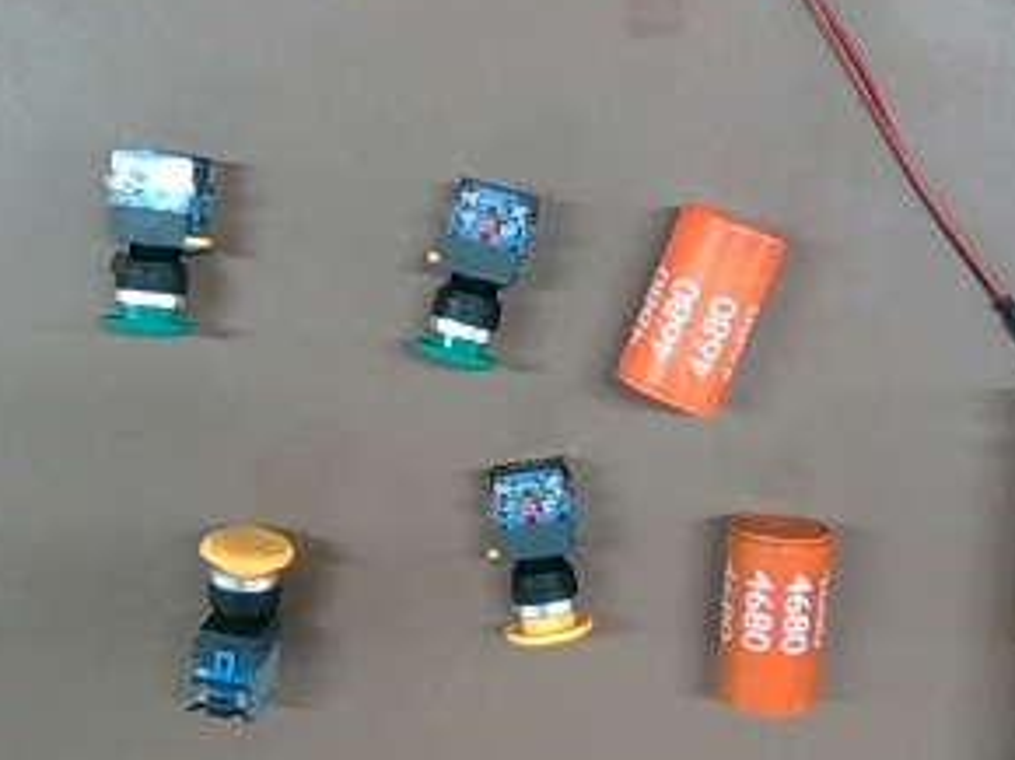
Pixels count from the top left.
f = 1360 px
The span of the orange cylinder seen at [712, 278] from edge to edge is 4.7 centimetres.
The estimate for the length of the orange cylinder seen at [712, 278] is 8.0 centimetres.
The z-distance from the camera to the orange cylinder seen at [712, 278] is 56.0 centimetres.
